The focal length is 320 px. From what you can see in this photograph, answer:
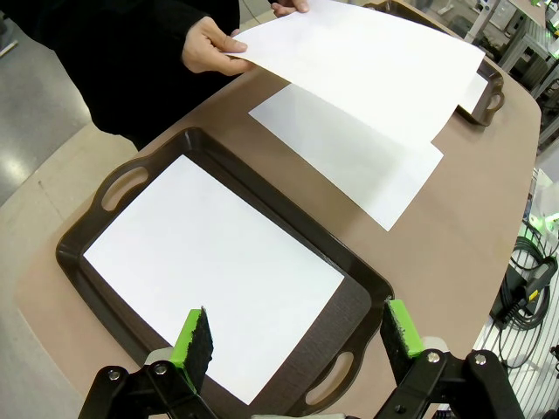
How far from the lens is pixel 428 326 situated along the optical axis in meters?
0.41

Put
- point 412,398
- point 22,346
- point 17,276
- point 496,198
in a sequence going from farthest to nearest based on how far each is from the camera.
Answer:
1. point 17,276
2. point 22,346
3. point 496,198
4. point 412,398

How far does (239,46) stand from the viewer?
353 millimetres

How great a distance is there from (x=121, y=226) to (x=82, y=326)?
15.3cm

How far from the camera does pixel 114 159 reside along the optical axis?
1.39 meters

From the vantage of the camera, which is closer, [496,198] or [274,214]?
[274,214]

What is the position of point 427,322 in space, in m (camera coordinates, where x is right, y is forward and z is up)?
(0.215, 0.408, -0.158)

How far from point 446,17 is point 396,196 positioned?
2.98 meters

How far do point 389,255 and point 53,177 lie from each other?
159.6 centimetres

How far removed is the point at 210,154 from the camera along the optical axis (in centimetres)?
45.9

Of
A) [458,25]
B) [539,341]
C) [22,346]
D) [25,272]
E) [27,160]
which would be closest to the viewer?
[25,272]

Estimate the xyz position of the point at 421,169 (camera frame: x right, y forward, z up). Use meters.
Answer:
(0.247, 0.510, 0.077)

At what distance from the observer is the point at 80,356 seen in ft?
1.09

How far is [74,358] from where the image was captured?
1.085ft

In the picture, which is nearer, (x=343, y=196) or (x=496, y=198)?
(x=343, y=196)

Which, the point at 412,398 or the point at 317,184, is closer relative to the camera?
the point at 412,398

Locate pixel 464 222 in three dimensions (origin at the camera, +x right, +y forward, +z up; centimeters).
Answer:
(31.8, 48.1, -1.4)

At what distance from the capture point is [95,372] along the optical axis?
1.081ft

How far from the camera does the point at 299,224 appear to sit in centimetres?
42.7

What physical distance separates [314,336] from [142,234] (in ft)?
0.87

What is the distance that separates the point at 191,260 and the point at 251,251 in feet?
0.26

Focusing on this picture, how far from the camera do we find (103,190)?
400 mm

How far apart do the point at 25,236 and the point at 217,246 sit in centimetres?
139.4
